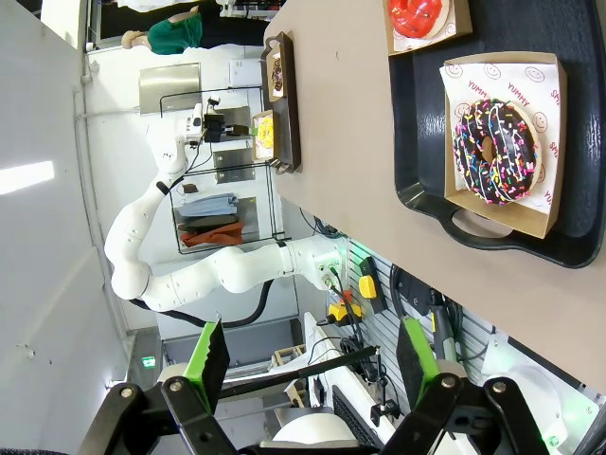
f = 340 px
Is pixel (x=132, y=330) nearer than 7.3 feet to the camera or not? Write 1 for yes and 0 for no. 0
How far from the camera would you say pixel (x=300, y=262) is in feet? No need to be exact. 4
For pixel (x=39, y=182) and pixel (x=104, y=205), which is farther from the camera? pixel (x=104, y=205)
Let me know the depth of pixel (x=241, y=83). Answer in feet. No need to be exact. 13
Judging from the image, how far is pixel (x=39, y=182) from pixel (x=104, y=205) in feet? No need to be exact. 5
